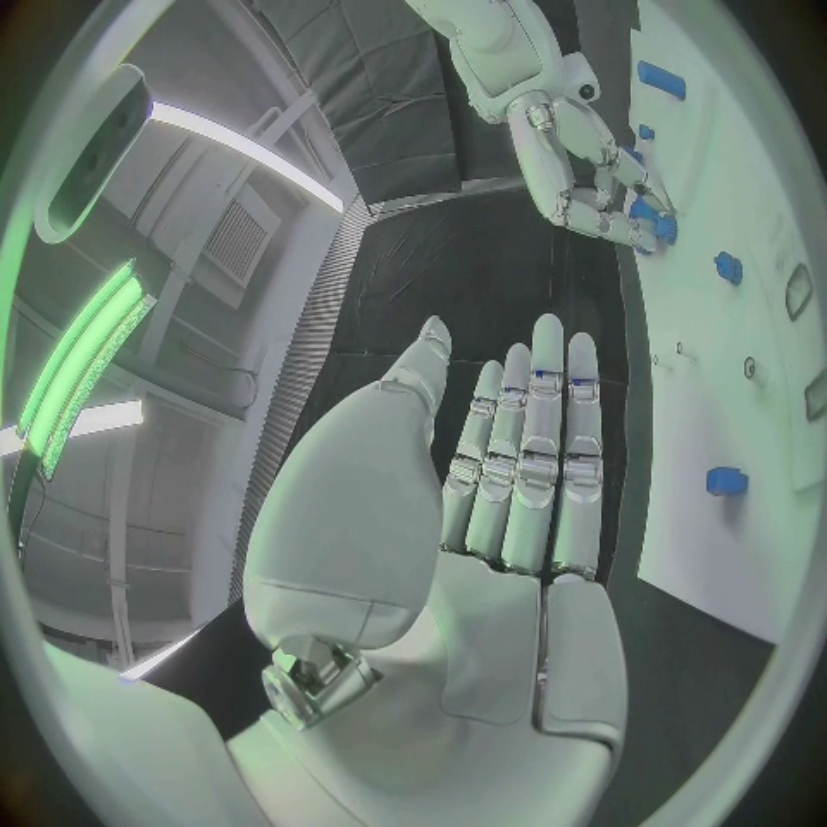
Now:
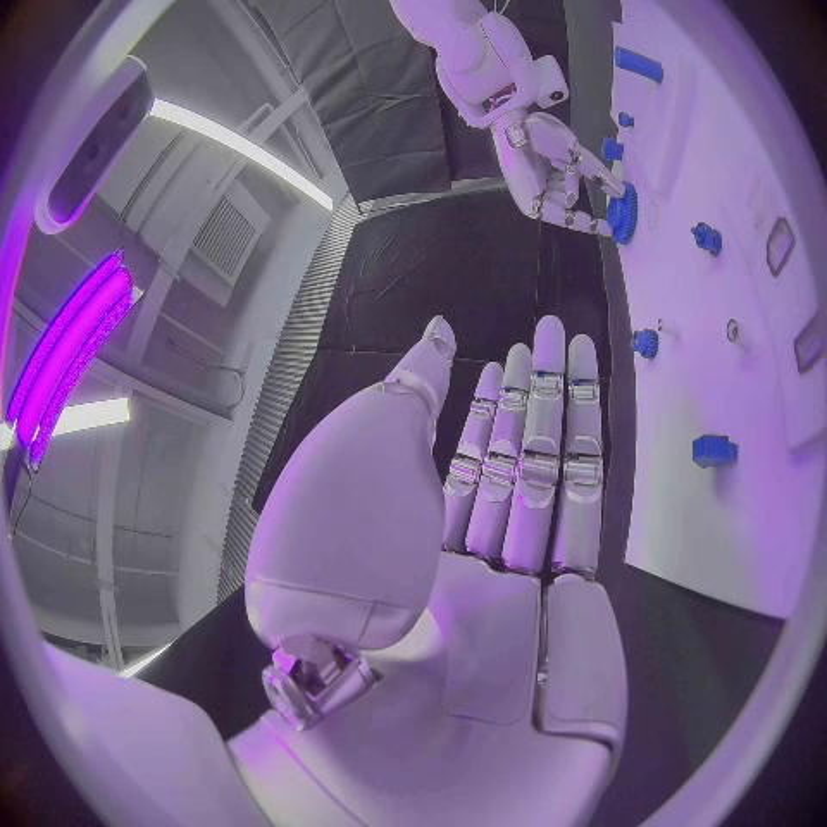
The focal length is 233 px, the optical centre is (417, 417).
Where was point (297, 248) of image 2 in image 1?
[308, 251]
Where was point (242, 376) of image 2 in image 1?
[254, 378]
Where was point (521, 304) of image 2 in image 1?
[533, 307]
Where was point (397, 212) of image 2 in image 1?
[407, 214]
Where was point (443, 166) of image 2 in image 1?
[453, 167]
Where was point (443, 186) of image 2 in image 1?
[453, 187]
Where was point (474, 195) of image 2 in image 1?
[485, 196]
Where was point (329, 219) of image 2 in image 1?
[340, 221]
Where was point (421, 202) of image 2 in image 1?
[431, 203]
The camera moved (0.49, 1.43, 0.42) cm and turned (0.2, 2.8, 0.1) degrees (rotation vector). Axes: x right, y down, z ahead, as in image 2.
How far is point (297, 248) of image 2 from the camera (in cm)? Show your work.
Same point in image 1: (308, 251)
Lens distortion: too large to triangulate
Estimated depth: about 173.7 cm
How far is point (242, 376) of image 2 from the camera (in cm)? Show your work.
Same point in image 1: (254, 378)
Lens distortion: too large to triangulate
Estimated depth: about 154.1 cm
